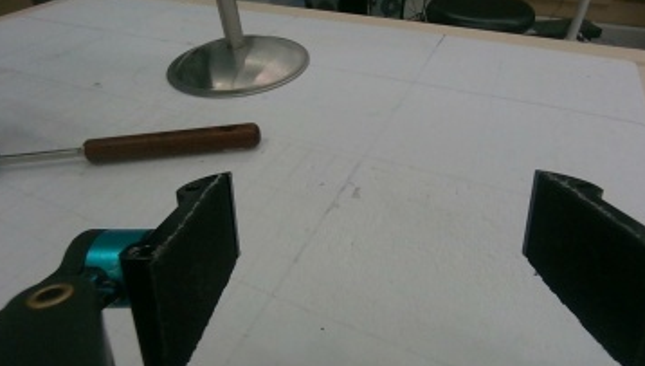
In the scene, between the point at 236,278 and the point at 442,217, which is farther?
the point at 442,217

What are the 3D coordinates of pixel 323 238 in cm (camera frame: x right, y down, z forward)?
(0.1, 3.2, 22.8)

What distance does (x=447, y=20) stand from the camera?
3.699ft

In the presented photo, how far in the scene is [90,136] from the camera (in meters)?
0.328

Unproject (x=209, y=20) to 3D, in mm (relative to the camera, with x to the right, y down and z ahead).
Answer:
(-152, -220, 535)

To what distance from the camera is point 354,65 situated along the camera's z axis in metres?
0.404

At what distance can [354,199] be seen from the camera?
25.2cm

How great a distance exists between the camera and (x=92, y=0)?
2.078 feet

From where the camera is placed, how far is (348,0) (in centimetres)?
181.9

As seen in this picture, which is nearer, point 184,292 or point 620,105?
point 184,292

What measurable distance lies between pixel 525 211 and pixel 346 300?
0.125m

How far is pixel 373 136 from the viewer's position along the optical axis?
0.997ft

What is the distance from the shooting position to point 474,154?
0.279m

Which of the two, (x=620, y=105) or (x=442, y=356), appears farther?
(x=620, y=105)

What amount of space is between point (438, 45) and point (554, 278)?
1.278 ft

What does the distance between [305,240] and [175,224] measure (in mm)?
155

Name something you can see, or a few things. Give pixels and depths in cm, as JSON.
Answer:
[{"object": "handle", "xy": [170, 143], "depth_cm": 29.1}]

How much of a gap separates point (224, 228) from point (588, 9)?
8.563ft
